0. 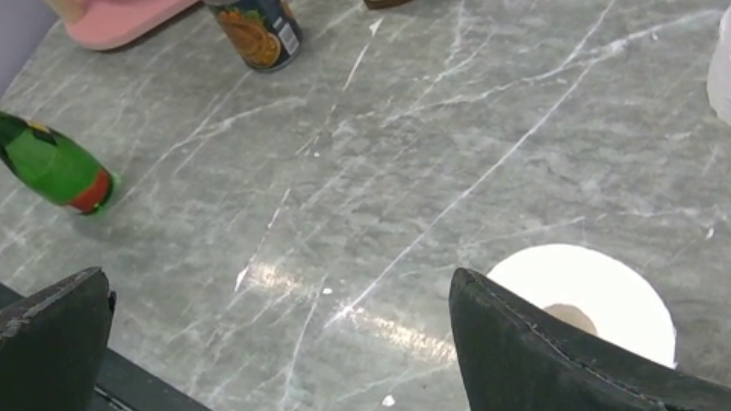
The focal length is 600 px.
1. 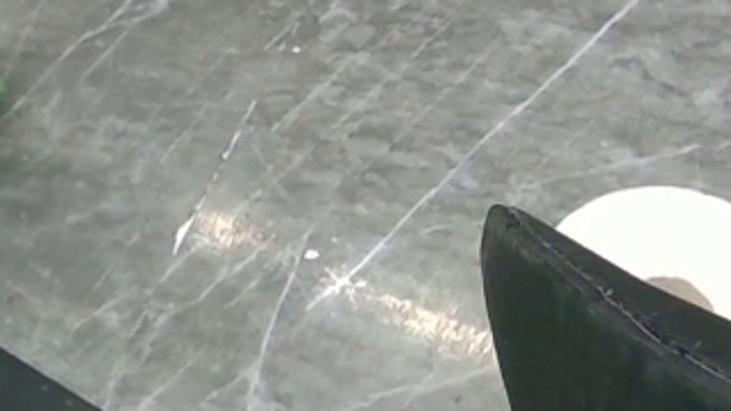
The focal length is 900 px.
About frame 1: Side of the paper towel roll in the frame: right.
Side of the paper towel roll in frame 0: right.
